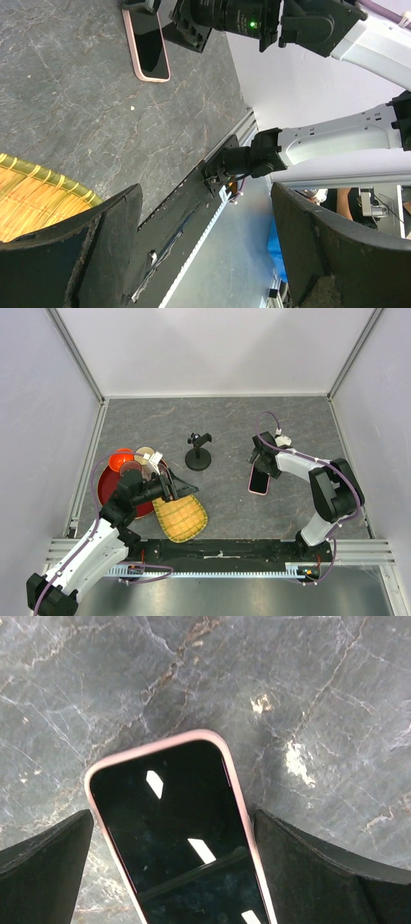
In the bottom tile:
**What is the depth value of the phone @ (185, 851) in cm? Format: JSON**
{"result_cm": 15}

